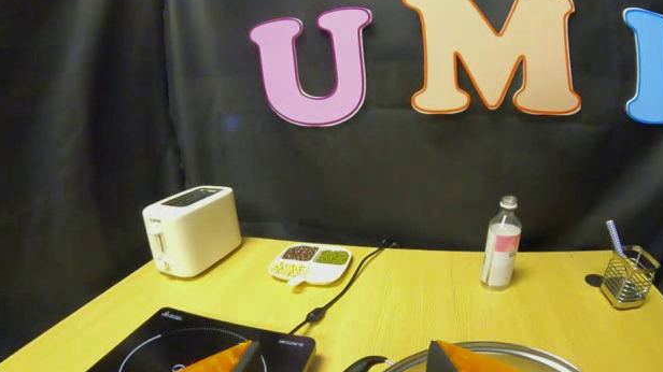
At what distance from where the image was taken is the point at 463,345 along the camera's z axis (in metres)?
0.35

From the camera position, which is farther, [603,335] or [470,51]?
[470,51]

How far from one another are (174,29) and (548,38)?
0.90 meters

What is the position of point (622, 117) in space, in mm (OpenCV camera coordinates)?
(593, -169, 504)

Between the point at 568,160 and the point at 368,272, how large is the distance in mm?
487

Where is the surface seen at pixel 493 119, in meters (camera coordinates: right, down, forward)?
(0.318, -0.151, 0.615)

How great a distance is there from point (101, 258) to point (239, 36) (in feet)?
2.26

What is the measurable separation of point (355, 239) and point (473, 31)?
0.58 meters

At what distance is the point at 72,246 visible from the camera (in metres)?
0.59

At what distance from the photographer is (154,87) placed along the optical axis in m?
0.81

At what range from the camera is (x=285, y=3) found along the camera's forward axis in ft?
2.26

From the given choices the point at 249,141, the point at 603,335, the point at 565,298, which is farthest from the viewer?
the point at 249,141

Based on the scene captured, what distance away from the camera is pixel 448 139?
0.66 metres

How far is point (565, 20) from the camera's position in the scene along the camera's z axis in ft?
1.60

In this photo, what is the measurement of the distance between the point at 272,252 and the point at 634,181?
0.84 meters

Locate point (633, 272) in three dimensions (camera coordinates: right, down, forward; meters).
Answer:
(0.517, 0.162, 0.401)

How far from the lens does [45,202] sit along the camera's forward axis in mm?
529

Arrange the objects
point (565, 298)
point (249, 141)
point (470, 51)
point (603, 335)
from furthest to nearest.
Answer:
point (249, 141) > point (470, 51) > point (565, 298) > point (603, 335)

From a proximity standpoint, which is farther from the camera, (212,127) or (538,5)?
(212,127)

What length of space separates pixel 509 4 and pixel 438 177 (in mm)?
443

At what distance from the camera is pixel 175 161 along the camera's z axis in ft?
2.95

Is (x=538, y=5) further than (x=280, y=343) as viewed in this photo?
Yes

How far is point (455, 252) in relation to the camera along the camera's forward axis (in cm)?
69.3
